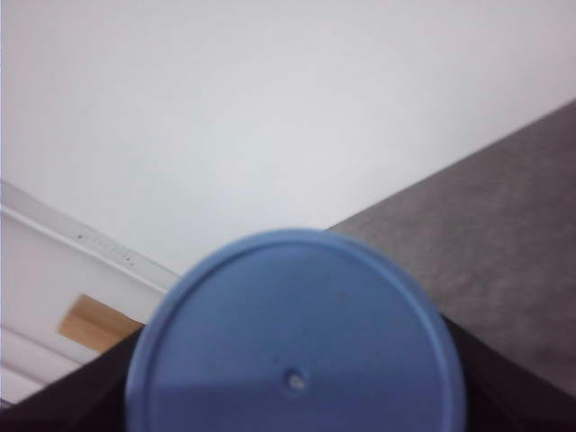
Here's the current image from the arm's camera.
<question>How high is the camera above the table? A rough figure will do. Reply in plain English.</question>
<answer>The camera is 32 cm above the table.</answer>
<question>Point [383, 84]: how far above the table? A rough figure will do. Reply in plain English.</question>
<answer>Relative to the table, the height of point [383, 84] is 18 cm.</answer>
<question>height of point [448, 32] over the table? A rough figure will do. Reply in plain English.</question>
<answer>Measured up from the table, point [448, 32] is at 17 cm.</answer>
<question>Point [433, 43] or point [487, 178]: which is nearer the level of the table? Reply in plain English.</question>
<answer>Of point [433, 43] and point [487, 178], point [487, 178] is lower.</answer>
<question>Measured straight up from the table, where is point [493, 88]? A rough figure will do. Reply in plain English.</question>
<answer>Point [493, 88] is 7 cm above the table.</answer>
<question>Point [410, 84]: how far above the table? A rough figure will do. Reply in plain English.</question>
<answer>Point [410, 84] is 15 cm above the table.</answer>
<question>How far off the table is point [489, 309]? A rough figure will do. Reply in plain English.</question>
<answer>Measured up from the table, point [489, 309] is at 0 cm.</answer>
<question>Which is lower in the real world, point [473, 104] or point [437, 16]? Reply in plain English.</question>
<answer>The one that's lower is point [473, 104].</answer>
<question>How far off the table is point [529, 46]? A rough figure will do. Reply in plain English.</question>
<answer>Point [529, 46] is 9 cm above the table.</answer>
